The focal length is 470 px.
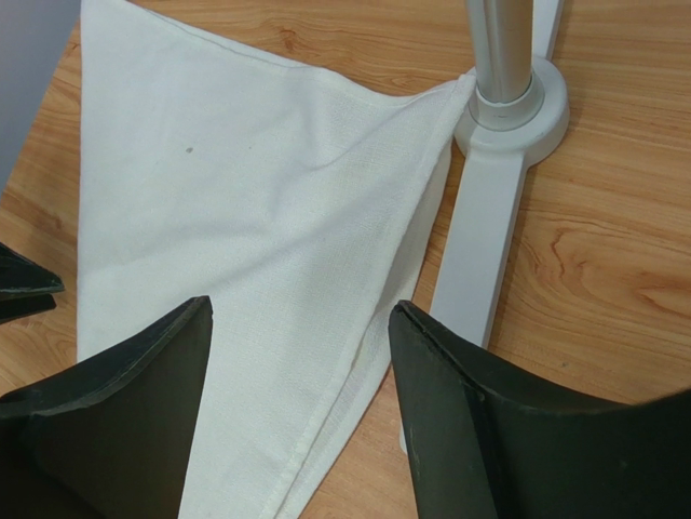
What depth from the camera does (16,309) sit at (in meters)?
0.343

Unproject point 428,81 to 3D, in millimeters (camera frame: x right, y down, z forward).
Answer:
(51, -112, 298)

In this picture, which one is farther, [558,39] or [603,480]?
[558,39]

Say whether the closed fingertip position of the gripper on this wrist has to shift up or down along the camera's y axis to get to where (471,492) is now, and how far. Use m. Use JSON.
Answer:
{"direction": "down", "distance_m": 0.022}

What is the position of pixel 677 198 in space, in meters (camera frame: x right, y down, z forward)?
(0.157, -0.029, 0.236)

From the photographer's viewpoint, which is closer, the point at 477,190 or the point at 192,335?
the point at 192,335

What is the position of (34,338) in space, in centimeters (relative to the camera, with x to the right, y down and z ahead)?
(-28.1, 7.2, 39.2)

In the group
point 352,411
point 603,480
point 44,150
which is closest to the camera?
point 603,480

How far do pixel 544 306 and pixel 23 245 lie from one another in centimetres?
45.6

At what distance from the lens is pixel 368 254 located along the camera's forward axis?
287 millimetres

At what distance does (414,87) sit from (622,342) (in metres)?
0.186

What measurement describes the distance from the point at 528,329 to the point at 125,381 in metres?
0.214

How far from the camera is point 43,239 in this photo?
416 millimetres

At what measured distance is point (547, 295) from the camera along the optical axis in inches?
9.74

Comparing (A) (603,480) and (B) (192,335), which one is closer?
(A) (603,480)

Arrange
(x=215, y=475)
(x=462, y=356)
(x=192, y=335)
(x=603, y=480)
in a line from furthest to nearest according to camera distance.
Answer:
(x=215, y=475) > (x=192, y=335) > (x=462, y=356) > (x=603, y=480)

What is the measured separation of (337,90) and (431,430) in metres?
0.242

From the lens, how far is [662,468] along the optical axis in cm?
4.3

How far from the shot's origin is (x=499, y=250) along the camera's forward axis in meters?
0.241

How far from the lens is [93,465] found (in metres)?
0.064

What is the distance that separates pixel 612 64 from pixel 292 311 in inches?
8.91

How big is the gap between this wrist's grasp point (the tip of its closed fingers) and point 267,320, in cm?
16.1

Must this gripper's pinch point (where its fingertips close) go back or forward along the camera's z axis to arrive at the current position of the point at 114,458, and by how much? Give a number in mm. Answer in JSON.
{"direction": "back", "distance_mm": 77}

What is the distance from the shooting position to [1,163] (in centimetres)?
49.7

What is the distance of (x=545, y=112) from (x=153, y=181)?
0.288 meters

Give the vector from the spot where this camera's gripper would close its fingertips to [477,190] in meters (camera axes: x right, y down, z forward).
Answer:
(0.084, -0.053, 0.103)

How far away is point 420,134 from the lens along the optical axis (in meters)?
0.267
